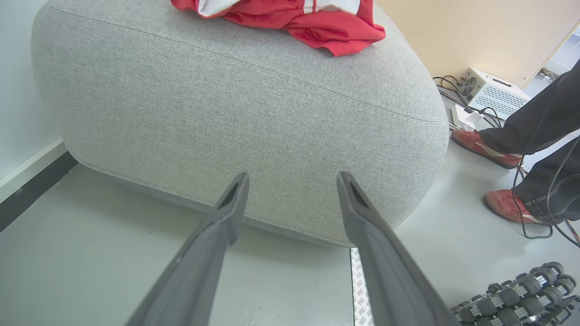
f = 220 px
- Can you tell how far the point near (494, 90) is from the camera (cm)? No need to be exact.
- about 108 cm
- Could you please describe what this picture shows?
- A two-fingered gripper is in front of a large piece of upholstered furniture with something lying on top, while a person's legs and some equipment can be seen on the right.
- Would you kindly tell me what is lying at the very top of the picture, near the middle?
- A red and white piece of cloth
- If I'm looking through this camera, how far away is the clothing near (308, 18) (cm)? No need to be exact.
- about 23 cm
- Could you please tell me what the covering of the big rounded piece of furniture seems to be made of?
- It seems to be made of woven fabric.
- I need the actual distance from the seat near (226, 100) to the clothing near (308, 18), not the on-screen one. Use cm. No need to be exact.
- about 12 cm
